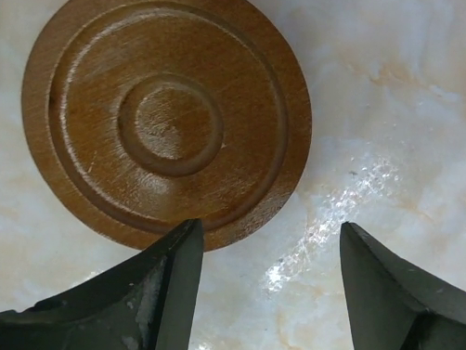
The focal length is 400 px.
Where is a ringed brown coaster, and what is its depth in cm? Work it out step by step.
Position in the image: (167, 106)
Edges: (22, 106), (310, 113)
Apparent span = √((310 - 22)² + (113 - 106)²) = 288 px
Real span ≈ 11.0 cm
Distance from the camera = focal length · real span / apparent span = 400 · 11.0 / 288 = 15.3 cm
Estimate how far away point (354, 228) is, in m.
0.134
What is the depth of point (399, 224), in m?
0.184
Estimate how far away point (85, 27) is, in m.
0.141
